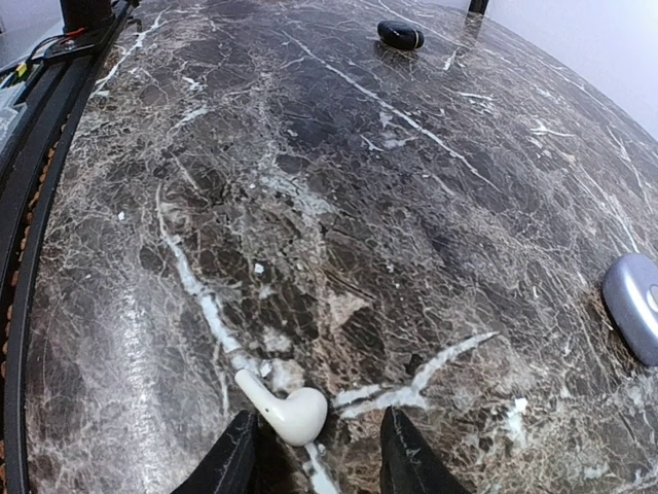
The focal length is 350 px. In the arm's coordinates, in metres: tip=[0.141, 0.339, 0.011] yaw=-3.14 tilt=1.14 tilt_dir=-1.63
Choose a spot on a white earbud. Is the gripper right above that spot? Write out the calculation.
White earbud: pixel (298, 417)
Where the gripper would land: (320, 426)
Gap right in the image: about -0.007 m
Gap up in the image: about 0.002 m
Image right, in the arm's axes = (cos(yaw), sin(yaw)) = (cos(-3.14), sin(-3.14)) = (-1.000, -0.002)
Image up, in the arm's axes = (-sin(yaw), cos(yaw)) = (0.002, -1.000)
Move = gap right * image right + gap up * image up = -0.007 * (-1.000, -0.002) + 0.002 * (0.002, -1.000) = (0.007, -0.002) m
Target = tip + move = (0.141, 0.339) + (0.007, -0.002) = (0.148, 0.337) m
Length of the move = sqrt(0.007^2 + (-0.002)^2) = 0.007 m
Lined up (within 0.02 m)? 0.007 < 0.02, so yes
